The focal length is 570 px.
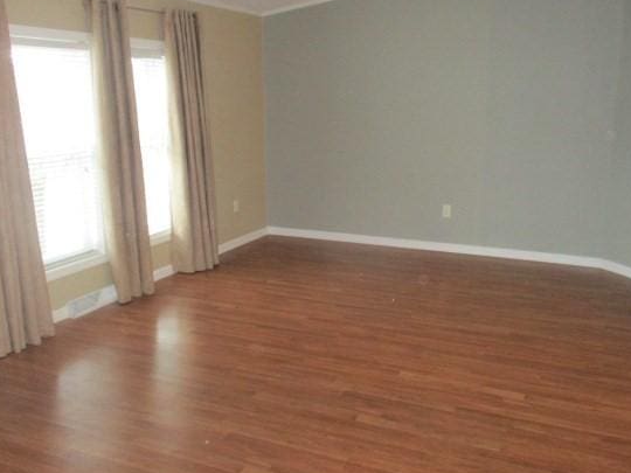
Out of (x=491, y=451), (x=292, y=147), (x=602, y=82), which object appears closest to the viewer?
(x=491, y=451)

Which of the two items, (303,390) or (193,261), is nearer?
(303,390)

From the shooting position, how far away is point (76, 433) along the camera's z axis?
8.79 feet

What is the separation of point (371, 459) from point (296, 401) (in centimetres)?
60

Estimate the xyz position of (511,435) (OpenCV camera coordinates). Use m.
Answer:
(0.89, 0.90, 2.60)

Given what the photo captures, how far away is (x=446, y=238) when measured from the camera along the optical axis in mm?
5687

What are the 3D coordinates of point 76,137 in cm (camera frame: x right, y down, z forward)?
(-170, -71, 409)

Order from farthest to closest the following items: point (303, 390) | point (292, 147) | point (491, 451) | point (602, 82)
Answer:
point (292, 147) > point (602, 82) > point (303, 390) > point (491, 451)

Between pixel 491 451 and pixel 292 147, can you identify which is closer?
pixel 491 451

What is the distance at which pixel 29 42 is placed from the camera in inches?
143

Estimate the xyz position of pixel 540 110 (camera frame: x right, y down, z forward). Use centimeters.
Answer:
(201, -113, 506)

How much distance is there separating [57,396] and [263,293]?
1.84 meters

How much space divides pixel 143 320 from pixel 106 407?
1.19m

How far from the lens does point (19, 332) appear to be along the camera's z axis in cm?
355

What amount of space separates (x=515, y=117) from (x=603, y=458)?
137 inches

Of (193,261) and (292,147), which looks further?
(292,147)

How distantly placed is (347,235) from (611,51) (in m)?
3.00

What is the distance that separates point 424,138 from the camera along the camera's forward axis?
18.3ft

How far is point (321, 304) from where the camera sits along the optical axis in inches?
170

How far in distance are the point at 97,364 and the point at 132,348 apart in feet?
0.85

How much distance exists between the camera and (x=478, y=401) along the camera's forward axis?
2899 millimetres

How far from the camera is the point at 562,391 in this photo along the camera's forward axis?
2.97m

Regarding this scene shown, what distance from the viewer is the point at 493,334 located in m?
3.72
